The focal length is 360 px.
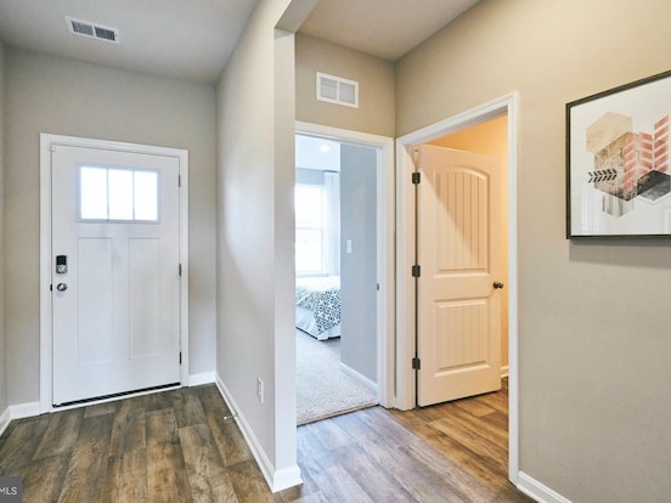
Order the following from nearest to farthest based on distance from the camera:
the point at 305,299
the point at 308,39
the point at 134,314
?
1. the point at 308,39
2. the point at 134,314
3. the point at 305,299

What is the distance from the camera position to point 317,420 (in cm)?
250

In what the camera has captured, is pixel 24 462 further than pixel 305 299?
No

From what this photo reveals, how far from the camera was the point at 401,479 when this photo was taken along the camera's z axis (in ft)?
6.19

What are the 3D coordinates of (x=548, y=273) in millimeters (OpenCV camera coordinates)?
(1013, 108, 1721)

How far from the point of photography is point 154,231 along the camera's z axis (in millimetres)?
2927

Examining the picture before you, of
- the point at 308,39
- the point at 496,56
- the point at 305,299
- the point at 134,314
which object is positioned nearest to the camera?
the point at 496,56

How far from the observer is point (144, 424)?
242 cm

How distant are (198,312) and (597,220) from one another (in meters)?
2.88

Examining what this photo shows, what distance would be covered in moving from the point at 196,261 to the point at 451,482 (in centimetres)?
246

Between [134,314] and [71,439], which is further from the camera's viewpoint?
[134,314]

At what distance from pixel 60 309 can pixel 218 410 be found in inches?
54.9

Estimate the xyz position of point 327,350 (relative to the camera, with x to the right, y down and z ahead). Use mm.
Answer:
(-95, 1137, 4100)

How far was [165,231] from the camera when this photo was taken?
297 centimetres

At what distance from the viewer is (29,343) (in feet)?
8.29

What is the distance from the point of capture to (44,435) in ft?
7.42

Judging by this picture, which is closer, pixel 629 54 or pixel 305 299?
pixel 629 54

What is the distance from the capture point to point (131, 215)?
2848mm

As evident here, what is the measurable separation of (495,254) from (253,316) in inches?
77.7

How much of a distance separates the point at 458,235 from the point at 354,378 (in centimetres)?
154

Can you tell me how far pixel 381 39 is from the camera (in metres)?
2.46

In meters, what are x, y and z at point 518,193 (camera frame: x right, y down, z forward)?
(0.93, -0.29, 1.84)

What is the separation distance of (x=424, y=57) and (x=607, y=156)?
4.72 ft
